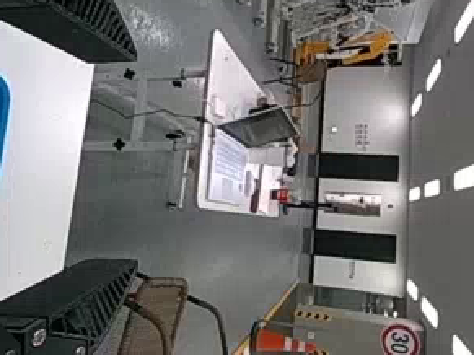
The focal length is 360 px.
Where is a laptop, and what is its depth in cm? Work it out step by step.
Location: (266, 127)
Opposite edges: (208, 190), (275, 108)
Size in the image = √((275 − 208)² + (190 − 108)²) = 106 px
Real size ≈ 34.1 cm
Depth = focal length × real size ÷ size in the image = 360 × 34.1 ÷ 106 = 115.8 cm
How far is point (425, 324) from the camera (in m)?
6.681
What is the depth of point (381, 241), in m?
9.300
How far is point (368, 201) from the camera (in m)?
9.627
